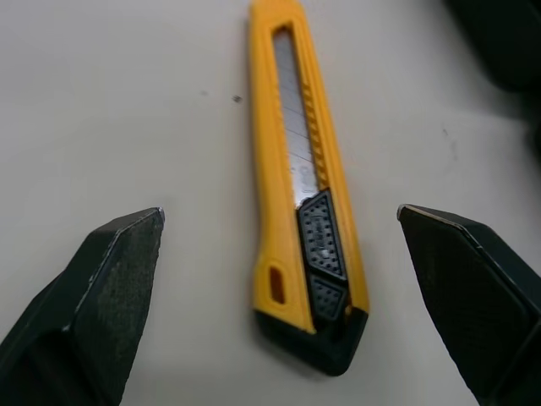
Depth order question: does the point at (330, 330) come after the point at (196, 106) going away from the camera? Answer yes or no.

No

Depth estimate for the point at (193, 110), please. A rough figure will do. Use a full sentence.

Measured from the camera, the point at (193, 110) is 0.13 m away.

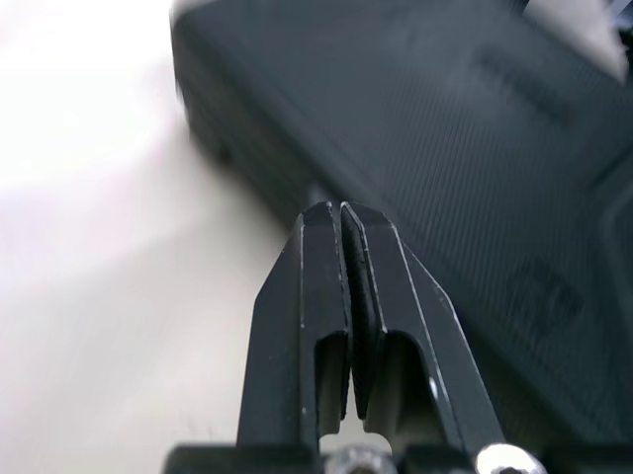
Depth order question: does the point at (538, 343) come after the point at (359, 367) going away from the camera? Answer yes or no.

Yes

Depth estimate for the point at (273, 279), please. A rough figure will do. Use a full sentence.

Measured from the camera, the point at (273, 279) is 0.07 m away.

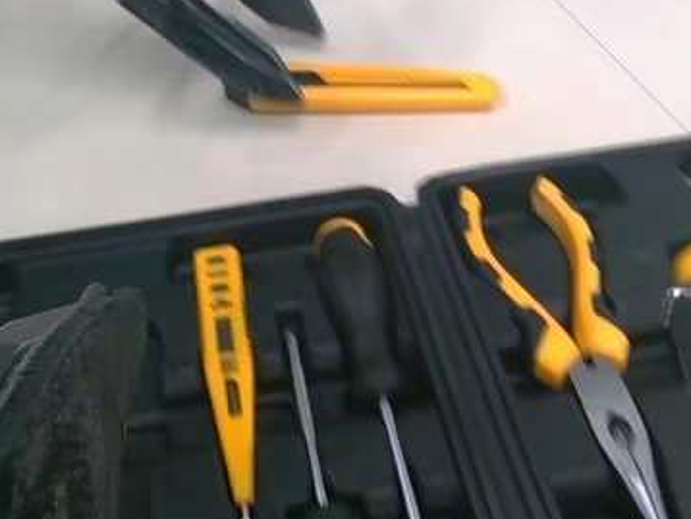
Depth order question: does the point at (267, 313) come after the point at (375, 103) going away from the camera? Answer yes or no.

No

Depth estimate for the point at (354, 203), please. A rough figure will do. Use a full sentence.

Measured from the camera, the point at (354, 203) is 0.33 m away.

